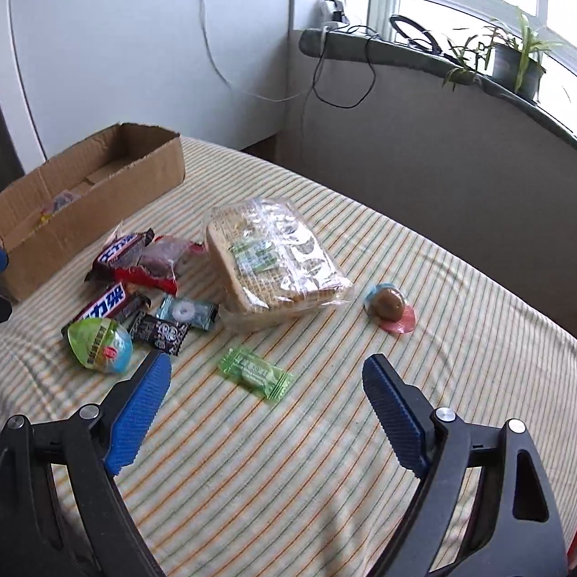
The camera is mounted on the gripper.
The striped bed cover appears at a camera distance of 189 mm.
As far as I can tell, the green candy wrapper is 182 mm from the camera.
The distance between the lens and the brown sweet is 207 mm.
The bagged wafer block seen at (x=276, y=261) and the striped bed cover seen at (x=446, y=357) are 160 mm apart.
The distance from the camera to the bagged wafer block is 204 mm.
